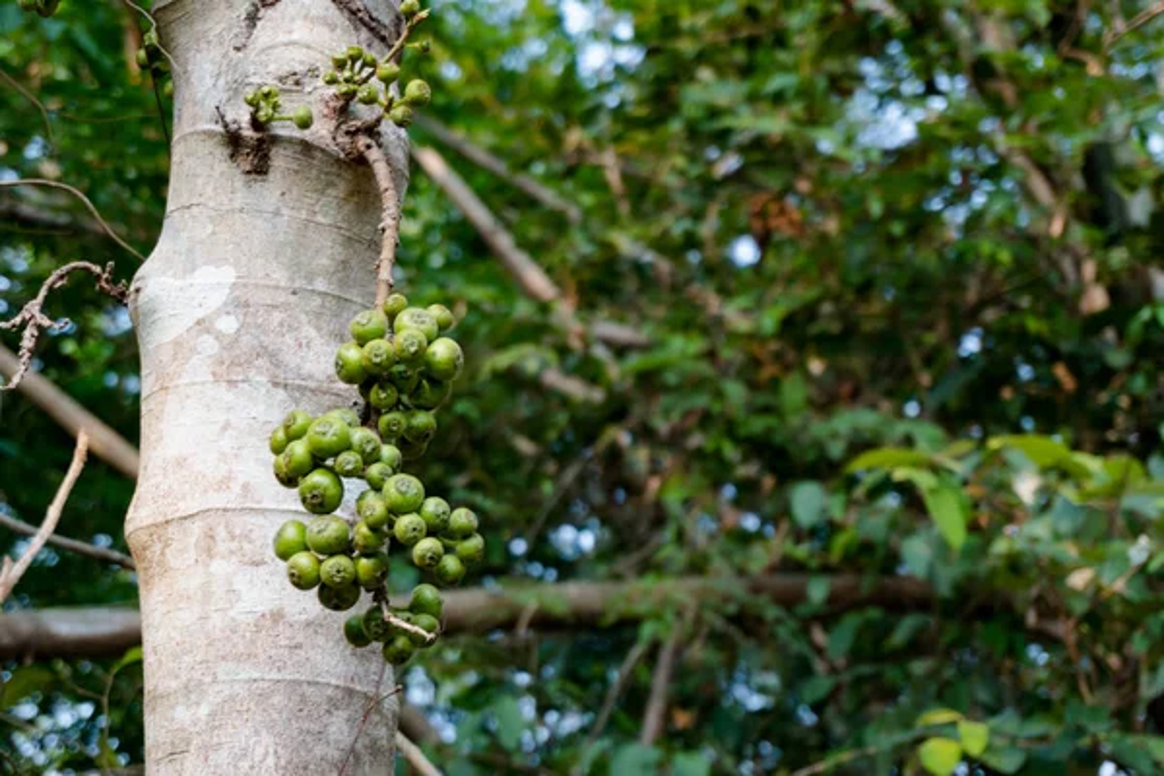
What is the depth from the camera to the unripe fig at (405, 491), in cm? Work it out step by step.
Edges: (381, 493), (425, 493)
Real size across the line of sight ≈ 3.3 cm
Size in the image = 425 - 381 = 44 px
Focal length ≈ 1360 px
Depth = focal length × real size / size in the image = 1360 × 3.3 / 44 = 102.0 cm
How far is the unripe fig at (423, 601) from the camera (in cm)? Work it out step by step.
Edges: (425, 583), (425, 614)
Real size across the line of sight ≈ 2.6 cm
Size in the image = 614 - 583 = 31 px
Depth = focal length × real size / size in the image = 1360 × 2.6 / 31 = 114.1 cm
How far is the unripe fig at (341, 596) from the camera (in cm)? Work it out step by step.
Edges: (316, 595), (361, 595)
Real size across the line of sight ≈ 3.4 cm
Size in the image = 361 - 316 = 45 px
Depth = focal length × real size / size in the image = 1360 × 3.4 / 45 = 102.8 cm
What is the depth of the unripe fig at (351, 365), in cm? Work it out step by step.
Edges: (352, 340), (351, 384)
Real size across the line of sight ≈ 3.5 cm
Size in the image = √((352 - 351)² + (384 - 340)²) = 44 px
Depth = focal length × real size / size in the image = 1360 × 3.5 / 44 = 108.2 cm
